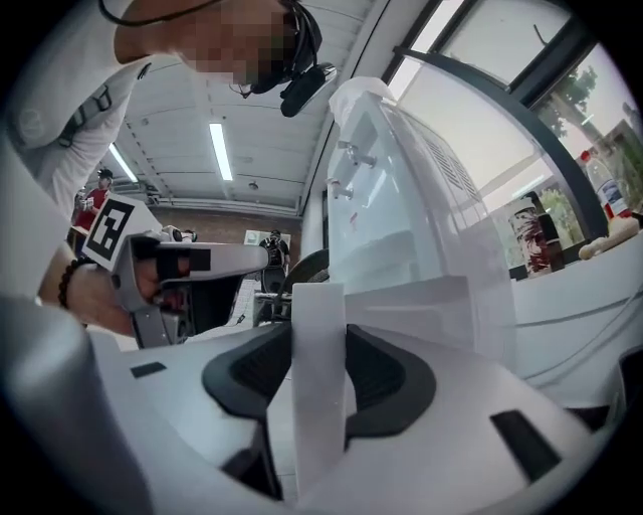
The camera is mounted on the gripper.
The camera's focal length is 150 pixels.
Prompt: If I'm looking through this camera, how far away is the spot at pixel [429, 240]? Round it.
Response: ~13 centimetres.

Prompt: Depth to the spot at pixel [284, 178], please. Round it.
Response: ~302 centimetres.

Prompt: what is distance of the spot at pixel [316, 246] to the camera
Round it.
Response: ~265 centimetres.

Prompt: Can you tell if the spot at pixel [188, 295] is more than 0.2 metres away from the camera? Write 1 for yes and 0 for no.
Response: 0

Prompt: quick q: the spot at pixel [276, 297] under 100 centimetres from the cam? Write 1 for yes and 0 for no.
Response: 1

